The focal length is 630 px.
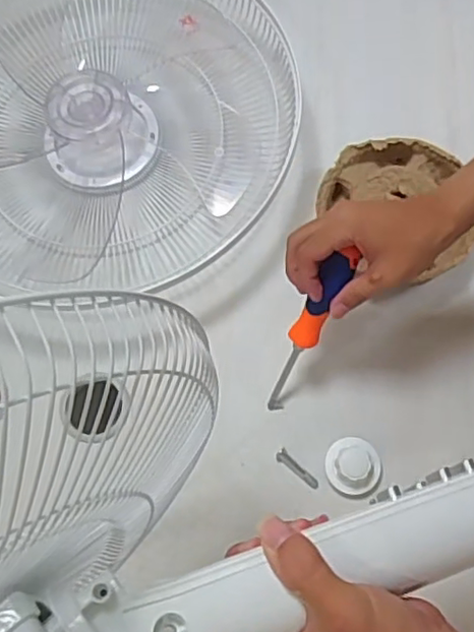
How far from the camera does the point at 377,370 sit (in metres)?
0.633

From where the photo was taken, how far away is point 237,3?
702mm

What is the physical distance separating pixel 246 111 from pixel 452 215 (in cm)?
31.6

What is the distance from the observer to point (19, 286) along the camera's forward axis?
0.644 m

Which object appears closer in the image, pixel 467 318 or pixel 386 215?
pixel 386 215

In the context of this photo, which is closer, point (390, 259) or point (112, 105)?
point (390, 259)

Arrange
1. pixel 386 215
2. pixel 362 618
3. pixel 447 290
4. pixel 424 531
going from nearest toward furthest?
pixel 362 618 → pixel 424 531 → pixel 386 215 → pixel 447 290

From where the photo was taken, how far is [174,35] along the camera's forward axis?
2.422 feet

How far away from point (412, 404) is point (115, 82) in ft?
1.525

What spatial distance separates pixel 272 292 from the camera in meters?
0.665

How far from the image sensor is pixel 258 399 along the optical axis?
0.621m

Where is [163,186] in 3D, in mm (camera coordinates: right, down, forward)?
(-82, -144, 698)

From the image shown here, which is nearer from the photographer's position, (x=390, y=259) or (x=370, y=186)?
(x=390, y=259)

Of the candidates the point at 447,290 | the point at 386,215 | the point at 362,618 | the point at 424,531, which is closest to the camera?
the point at 362,618

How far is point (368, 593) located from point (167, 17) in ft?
2.195

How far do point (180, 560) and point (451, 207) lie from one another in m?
0.384

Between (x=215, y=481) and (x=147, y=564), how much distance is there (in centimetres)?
9.2

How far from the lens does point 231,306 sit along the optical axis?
66.1 centimetres

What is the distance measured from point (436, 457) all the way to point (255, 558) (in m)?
0.308

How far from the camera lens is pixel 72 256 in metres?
0.679

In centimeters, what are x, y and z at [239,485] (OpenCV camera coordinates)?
(0.3, 16.0, 60.5)

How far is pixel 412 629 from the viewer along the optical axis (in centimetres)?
32.8

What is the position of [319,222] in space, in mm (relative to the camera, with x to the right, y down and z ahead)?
(70, -80, 527)
